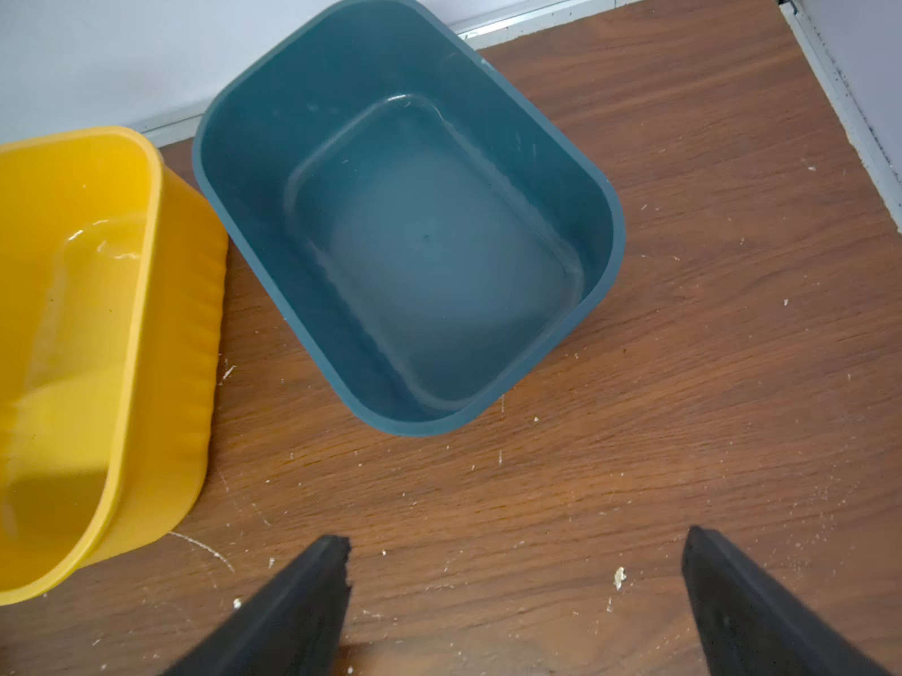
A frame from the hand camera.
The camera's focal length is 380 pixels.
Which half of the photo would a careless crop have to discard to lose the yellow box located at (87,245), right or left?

Left

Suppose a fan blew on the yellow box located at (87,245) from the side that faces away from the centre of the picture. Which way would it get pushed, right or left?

Right

